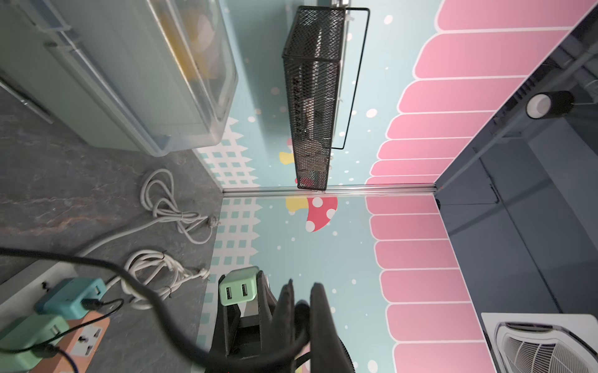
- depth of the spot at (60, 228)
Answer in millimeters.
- 295 mm
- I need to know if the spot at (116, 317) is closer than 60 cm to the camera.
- yep
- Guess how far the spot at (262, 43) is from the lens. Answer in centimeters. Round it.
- 45 cm
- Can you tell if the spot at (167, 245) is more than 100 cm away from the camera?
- nope
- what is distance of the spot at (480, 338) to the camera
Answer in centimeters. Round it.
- 68 cm
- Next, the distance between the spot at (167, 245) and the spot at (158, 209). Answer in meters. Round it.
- 0.10 m
